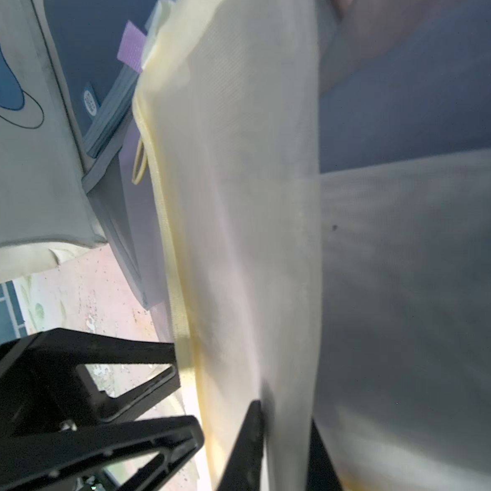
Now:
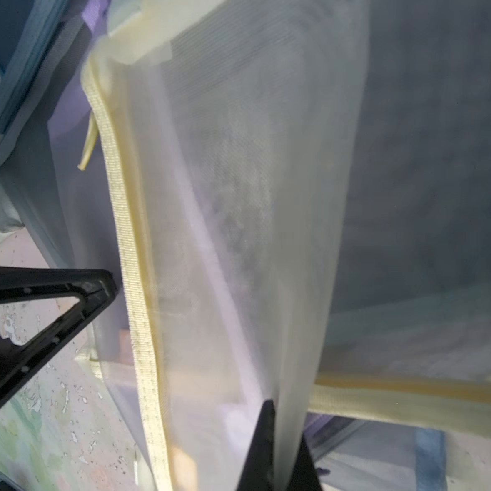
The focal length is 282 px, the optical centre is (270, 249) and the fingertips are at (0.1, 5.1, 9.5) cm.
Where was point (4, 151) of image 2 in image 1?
[95, 175]
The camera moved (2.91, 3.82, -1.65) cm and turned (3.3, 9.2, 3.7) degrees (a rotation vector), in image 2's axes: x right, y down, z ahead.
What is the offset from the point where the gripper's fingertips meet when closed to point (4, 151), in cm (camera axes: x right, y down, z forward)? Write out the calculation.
In image 1: (95, 175)
Lens distortion: small
Without the rotation = (95, 175) rotated by (-3.3, -9.2, -3.7) degrees = (23, 198)
Shift in y = 198 − 151 = 47 px
Pixels from centre = 198 − 249 = -51 px
Depth = (focal length × move down − pixels from centre × move ahead) / shift = (282 × 3.82 − (-51) × (-1.65)) / 47 = (1077.24 − 84.15) / 47 = 993.09 / 47 = 21.1 cm
Right of the camera ≈ -20.0 cm
Down from the camera ≈ -6.9 cm
From the fingertips = (right, down, depth) − fingertips = (-20.0, -6.9, 21.1) − (0.1, 5.1, 9.5) = (-20.1, -12.0, 11.6) cm
Would the fingertips close on that exact spot? no
